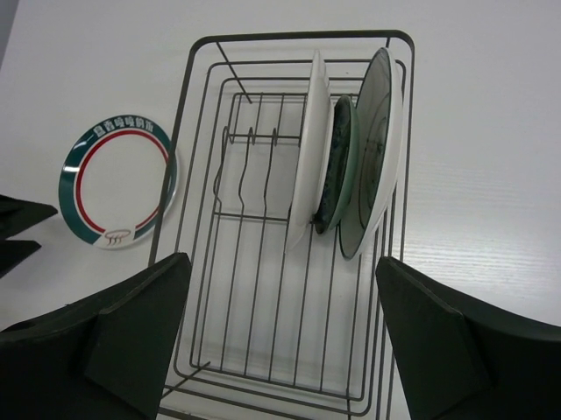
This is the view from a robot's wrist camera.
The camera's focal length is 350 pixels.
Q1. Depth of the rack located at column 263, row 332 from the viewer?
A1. 42.2 centimetres.

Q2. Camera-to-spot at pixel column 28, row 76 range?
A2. 60.2 centimetres.

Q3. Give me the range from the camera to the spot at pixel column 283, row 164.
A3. 46.4 centimetres.

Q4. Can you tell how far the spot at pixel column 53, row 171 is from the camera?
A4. 54.8 centimetres.

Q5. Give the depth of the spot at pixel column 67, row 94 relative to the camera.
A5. 57.3 centimetres.

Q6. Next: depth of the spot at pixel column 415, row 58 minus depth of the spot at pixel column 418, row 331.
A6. 35.2 centimetres.

